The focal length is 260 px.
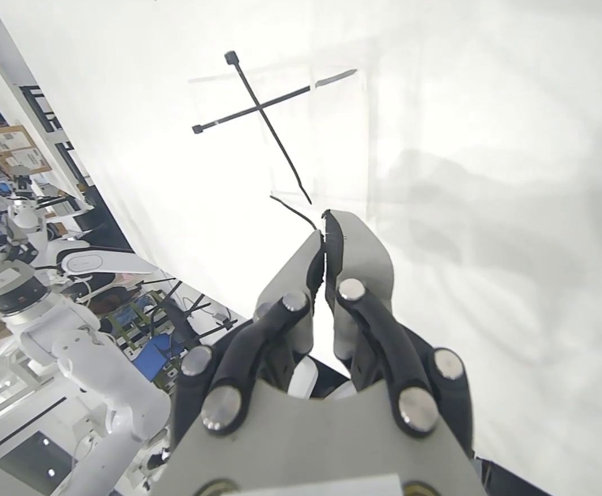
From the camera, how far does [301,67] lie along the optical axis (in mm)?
135

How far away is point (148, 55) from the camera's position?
0.238 m

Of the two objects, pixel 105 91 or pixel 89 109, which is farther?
pixel 89 109

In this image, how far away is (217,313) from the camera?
9.088ft

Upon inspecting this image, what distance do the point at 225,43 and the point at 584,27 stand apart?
186 mm

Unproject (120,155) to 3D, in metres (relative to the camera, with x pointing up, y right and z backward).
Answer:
(0.146, -0.272, -0.430)

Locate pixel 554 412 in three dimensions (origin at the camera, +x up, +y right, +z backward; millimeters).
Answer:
(-91, 141, -126)

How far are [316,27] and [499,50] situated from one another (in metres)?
0.085

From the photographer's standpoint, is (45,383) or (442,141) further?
(45,383)

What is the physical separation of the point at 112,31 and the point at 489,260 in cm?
37.4

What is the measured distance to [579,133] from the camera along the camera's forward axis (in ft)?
0.232

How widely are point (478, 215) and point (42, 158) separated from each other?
1859mm

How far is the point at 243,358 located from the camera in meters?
0.073

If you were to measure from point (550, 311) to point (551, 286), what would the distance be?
0.048 feet

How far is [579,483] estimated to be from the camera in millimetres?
135

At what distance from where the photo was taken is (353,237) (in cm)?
10.2

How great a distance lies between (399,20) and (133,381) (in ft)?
2.790

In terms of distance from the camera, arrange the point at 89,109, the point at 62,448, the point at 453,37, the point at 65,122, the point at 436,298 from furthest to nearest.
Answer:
the point at 62,448 → the point at 65,122 → the point at 89,109 → the point at 436,298 → the point at 453,37

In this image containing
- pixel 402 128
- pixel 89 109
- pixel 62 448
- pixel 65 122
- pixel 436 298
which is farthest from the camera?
pixel 62 448

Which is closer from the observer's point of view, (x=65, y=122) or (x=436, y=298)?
(x=436, y=298)

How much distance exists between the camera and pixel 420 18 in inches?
3.43

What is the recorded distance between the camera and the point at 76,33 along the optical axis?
1.000 ft

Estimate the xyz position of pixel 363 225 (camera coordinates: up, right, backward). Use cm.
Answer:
(1.0, 2.8, -10.8)
